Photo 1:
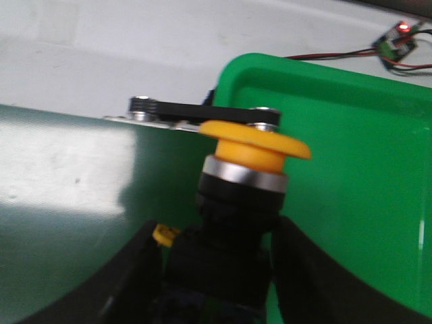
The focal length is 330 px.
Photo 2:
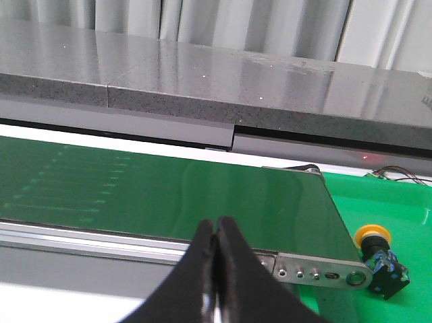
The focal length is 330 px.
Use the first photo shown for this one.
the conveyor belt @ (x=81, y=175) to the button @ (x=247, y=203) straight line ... 15.6 cm
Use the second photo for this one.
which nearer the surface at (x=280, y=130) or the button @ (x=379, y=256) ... the button @ (x=379, y=256)
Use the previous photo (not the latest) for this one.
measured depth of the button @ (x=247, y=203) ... 10.1 cm
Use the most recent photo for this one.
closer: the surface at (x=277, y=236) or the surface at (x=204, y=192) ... the surface at (x=277, y=236)
